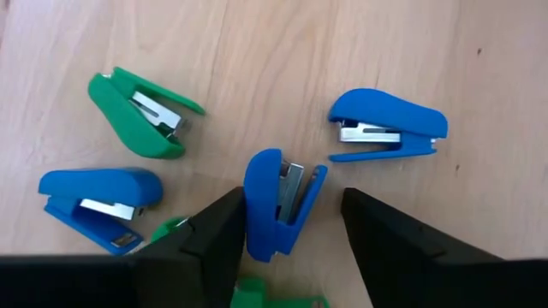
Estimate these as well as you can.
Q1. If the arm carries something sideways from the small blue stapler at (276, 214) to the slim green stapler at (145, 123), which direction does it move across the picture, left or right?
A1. left

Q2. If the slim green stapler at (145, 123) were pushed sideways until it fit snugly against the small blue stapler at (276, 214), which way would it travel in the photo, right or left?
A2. right

